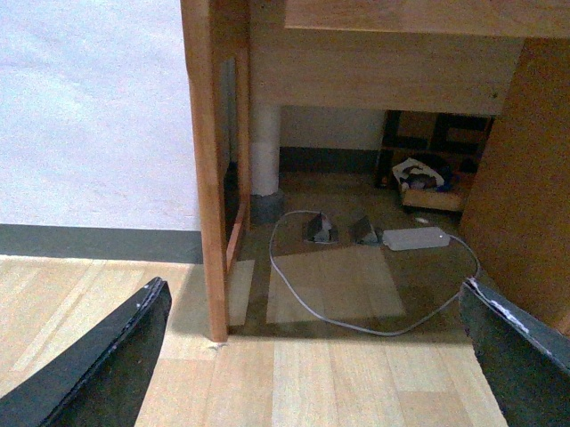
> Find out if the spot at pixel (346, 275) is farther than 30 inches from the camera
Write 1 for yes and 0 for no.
1
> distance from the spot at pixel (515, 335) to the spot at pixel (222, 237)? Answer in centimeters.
56.4 centimeters
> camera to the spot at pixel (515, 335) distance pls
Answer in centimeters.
7.9 centimeters
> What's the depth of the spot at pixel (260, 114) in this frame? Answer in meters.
1.027 meters
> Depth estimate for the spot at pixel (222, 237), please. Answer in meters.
0.619 meters
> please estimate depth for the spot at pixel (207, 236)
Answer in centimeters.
60.9 centimeters
